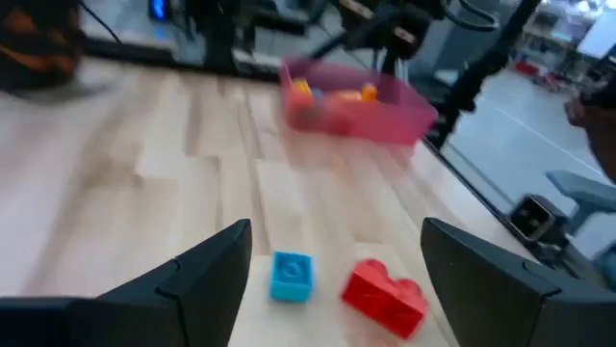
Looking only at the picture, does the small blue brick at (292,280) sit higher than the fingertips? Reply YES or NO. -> NO.
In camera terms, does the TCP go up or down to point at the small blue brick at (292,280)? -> Looks like down.
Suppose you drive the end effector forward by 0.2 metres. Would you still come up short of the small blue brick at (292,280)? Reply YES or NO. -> NO
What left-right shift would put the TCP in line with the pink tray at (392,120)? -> 0.120 metres right.
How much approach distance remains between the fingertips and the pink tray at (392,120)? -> The pink tray at (392,120) is 0.411 metres ahead.
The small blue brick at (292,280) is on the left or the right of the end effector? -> The answer is left.
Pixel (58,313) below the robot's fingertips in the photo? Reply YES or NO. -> YES.
